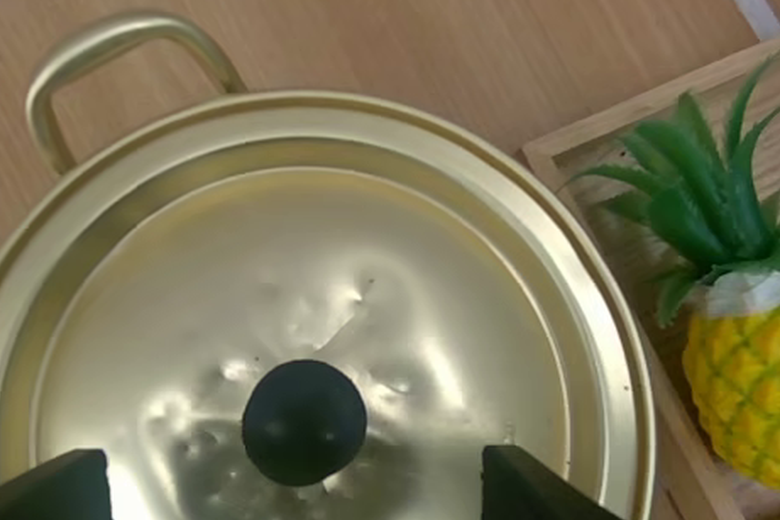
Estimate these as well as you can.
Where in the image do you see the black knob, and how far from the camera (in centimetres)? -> (303,424), 14 cm
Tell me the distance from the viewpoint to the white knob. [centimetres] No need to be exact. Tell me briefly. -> I can't spot any white knob.
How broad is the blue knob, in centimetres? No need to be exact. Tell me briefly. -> This photo doesn't show any blue knob.
